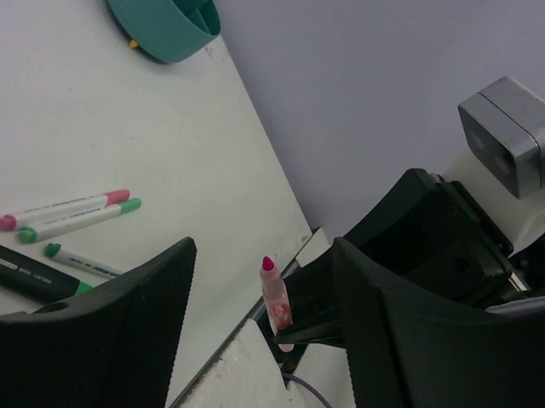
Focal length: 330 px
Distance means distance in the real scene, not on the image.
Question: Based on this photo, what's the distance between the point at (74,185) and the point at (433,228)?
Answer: 30.8 cm

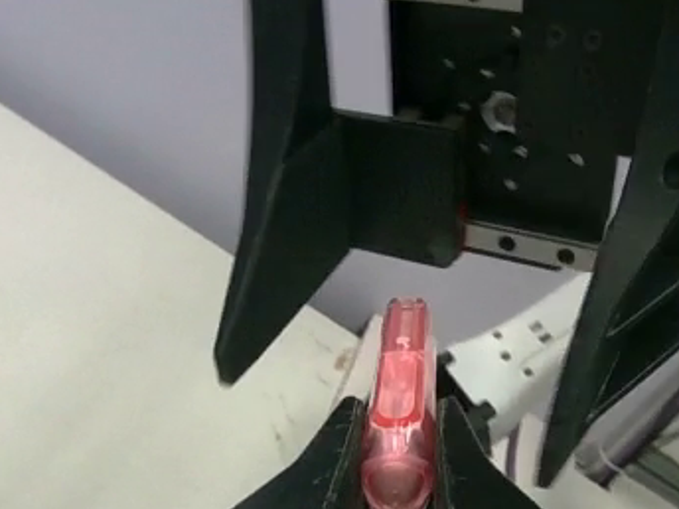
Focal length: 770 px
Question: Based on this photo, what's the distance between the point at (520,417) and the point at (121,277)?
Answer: 35.8 cm

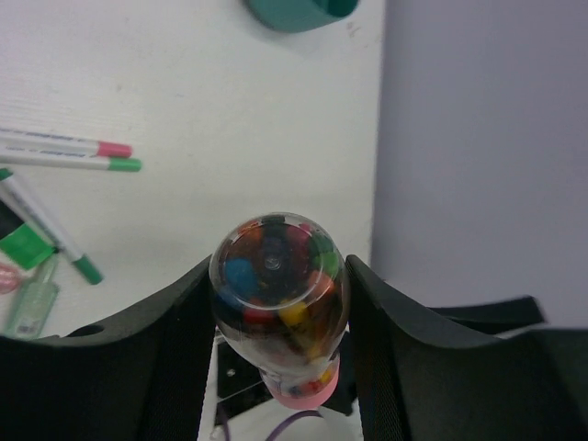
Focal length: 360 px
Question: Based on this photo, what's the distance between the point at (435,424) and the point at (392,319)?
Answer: 2.6 cm

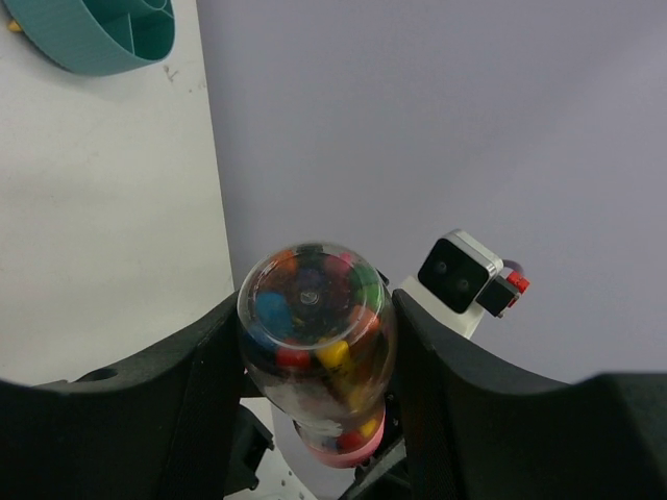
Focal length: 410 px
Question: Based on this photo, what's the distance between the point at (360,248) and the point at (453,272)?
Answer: 41.6 cm

